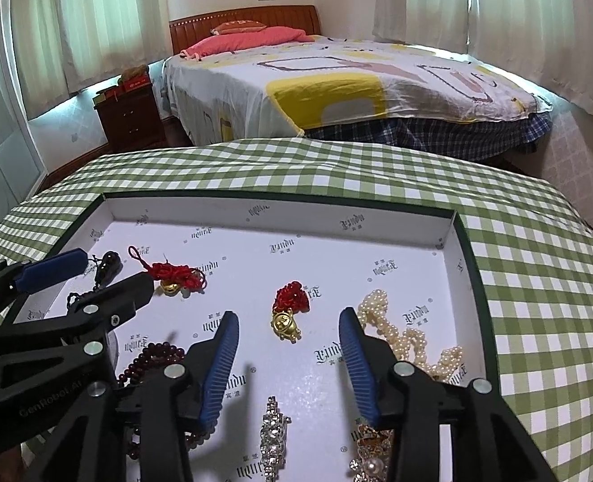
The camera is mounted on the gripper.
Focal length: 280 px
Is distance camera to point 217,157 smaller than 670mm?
Yes
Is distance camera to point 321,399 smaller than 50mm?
No
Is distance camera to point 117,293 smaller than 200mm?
Yes
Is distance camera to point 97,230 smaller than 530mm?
Yes
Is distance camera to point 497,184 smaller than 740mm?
Yes
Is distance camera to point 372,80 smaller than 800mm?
Yes
